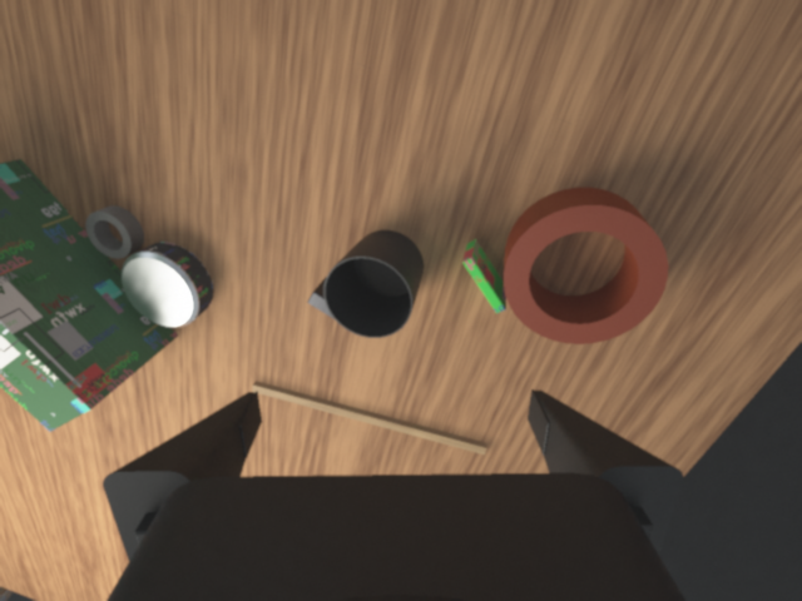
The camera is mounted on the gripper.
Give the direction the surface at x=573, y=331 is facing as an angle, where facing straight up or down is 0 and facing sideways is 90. 0°
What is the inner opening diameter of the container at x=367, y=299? 71 mm
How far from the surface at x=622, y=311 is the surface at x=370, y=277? 215 mm
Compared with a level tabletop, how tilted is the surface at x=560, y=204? 89°
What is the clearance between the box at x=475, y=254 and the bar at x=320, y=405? 185 mm
